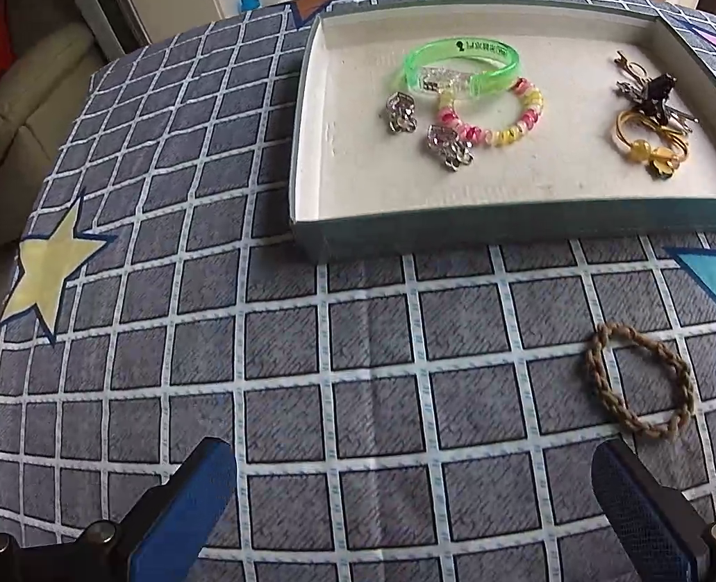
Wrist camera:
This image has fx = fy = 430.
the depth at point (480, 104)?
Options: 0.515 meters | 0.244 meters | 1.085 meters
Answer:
0.244 meters
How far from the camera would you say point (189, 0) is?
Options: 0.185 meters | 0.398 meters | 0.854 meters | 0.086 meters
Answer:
0.854 meters
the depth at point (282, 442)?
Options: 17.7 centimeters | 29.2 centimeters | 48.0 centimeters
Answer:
17.7 centimeters
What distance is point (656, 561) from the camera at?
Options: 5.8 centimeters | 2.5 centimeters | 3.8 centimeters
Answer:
5.8 centimeters
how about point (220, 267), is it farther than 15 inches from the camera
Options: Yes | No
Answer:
No
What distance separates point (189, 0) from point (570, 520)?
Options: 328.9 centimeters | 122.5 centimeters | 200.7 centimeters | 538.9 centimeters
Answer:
122.5 centimeters
